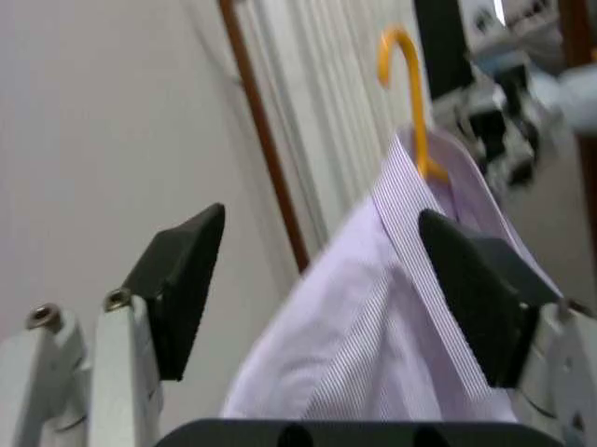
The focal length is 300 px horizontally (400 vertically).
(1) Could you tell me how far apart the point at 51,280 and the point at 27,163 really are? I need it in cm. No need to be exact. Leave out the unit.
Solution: 12
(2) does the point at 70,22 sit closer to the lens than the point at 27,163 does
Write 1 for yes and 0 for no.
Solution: 0
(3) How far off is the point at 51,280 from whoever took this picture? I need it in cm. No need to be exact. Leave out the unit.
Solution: 39
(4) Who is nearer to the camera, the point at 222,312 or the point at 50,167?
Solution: point at 50,167
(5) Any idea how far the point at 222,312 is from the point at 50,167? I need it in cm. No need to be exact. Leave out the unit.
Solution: 39
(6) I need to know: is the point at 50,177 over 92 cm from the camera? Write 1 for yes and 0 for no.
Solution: 0
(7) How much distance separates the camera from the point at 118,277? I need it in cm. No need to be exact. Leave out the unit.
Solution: 48
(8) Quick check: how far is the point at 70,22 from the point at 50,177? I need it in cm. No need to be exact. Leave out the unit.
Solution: 21
